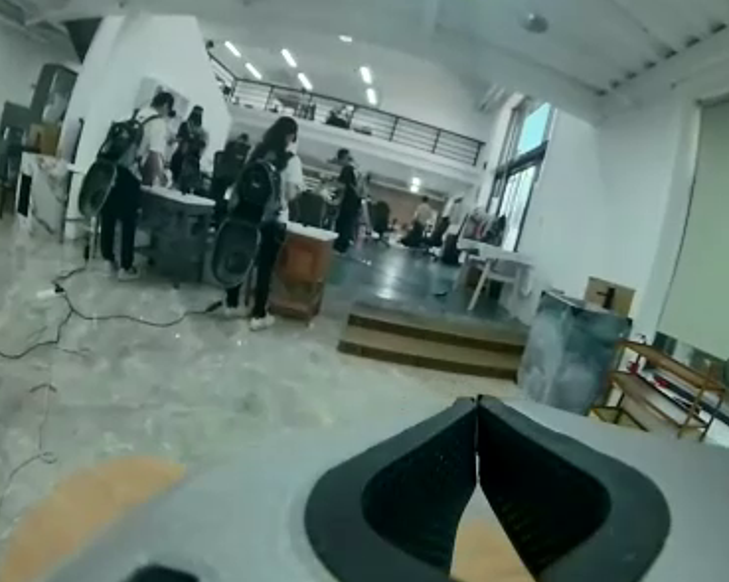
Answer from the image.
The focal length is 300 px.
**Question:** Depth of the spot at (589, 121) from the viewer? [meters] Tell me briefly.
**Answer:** Somewhere near 2.09 m.

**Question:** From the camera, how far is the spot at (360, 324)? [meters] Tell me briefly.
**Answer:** About 2.52 m.

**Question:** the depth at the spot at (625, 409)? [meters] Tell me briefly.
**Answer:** Close to 1.43 m.

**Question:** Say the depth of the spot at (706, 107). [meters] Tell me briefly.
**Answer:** Depth: 0.96 m.

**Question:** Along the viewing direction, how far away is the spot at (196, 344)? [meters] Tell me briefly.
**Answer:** Its depth is about 1.94 m.

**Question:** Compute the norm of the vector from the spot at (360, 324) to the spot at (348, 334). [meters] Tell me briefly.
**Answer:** About 0.19 m, straight-line.

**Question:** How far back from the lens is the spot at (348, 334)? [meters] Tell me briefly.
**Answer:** Depth: 2.37 m.

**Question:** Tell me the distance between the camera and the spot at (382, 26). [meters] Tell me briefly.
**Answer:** Maybe 2.14 m.

